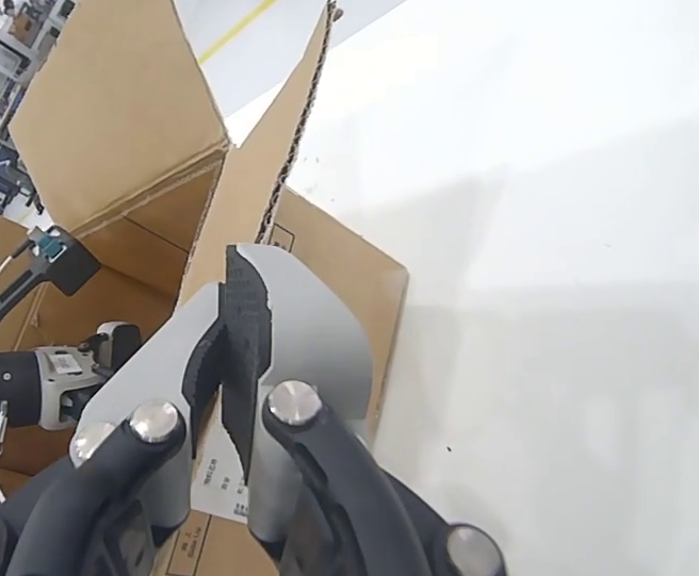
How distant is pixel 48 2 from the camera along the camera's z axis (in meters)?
4.111

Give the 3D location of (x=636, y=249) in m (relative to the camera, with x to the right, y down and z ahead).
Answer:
(0.137, -0.019, 0.274)

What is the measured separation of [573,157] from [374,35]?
274mm

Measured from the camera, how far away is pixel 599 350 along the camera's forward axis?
0.266 m

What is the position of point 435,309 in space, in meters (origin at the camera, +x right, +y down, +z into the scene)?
(0.052, 0.012, 0.336)

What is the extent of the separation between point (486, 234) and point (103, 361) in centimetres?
32.0

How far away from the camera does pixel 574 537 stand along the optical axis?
0.239 meters

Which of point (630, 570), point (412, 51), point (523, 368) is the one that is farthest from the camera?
point (412, 51)

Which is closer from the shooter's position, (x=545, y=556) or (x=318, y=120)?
(x=545, y=556)

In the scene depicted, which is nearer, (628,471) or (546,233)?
(628,471)

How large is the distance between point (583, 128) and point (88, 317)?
42.5cm

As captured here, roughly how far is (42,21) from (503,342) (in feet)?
18.270

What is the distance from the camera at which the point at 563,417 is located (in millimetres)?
263

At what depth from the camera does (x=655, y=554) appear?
0.219 m

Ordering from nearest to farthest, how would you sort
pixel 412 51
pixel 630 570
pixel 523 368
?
pixel 630 570 → pixel 523 368 → pixel 412 51

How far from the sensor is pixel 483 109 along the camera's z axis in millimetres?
376

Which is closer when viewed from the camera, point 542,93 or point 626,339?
point 626,339

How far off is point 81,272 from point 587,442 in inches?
12.95

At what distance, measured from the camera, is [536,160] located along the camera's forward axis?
1.088ft

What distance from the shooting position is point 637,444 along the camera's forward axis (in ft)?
0.787

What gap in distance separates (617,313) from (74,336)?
429 mm

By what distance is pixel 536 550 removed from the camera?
246 millimetres

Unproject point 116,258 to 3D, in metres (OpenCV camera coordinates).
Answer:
(-0.213, -0.029, 0.443)
